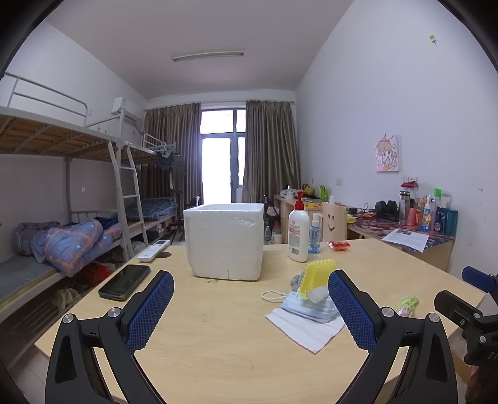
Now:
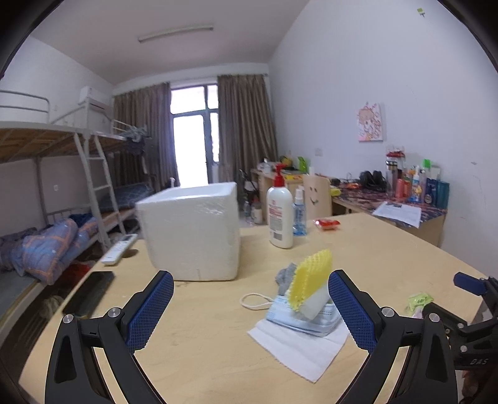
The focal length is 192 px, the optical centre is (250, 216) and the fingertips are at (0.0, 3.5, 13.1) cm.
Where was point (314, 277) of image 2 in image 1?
[319, 274]
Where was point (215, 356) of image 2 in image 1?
[238, 331]
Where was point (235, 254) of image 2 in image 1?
[259, 261]
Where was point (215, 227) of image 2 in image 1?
[246, 236]
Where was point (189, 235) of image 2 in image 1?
[225, 241]
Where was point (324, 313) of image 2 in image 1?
[326, 302]
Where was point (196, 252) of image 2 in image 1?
[229, 255]
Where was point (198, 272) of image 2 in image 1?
[228, 272]
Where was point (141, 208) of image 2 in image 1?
[187, 215]
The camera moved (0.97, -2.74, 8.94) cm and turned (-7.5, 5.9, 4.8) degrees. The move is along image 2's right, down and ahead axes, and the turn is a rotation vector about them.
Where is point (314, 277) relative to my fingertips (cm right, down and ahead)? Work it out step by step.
In image 1: (319, 274)
Lens distortion: small
Without the rotation = (319, 274) rotated by (7.5, -5.9, -4.8) degrees = (299, 241)
Parallax in y = 241 − 277 = -36 px
Pixels from centre = 241 − 216 = 25 px
Depth = (focal length × move down − pixels from centre × move ahead) ÷ parallax = (192 × (-2.74) − 25 × 8.94) ÷ (-36) = (-526.08 − 223.5) ÷ (-36) = -749.58 ÷ (-36) = 20.8 cm
Right of the camera ≈ 7.4 cm
Down from the camera ≈ 7.1 cm
Offset = (right, down, depth) − fingertips = (7.4, 7.1, 20.8) − (0.0, 3.5, 13.1) = (7.4, 3.6, 7.7) cm
If I closed now, would that point be between the fingertips? no
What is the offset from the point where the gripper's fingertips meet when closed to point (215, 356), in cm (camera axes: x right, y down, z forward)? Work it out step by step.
In image 1: (238, 331)
Lens distortion: too large to triangulate
Estimated depth ≈ 18.5 cm
Right of the camera ≈ -4.2 cm
Down from the camera ≈ 17.0 cm
Offset = (right, down, depth) − fingertips = (-4.2, 17.0, 18.5) − (0.0, 3.5, 13.1) = (-4.2, 13.5, 5.4) cm
If I closed now, would that point be between the fingertips? no
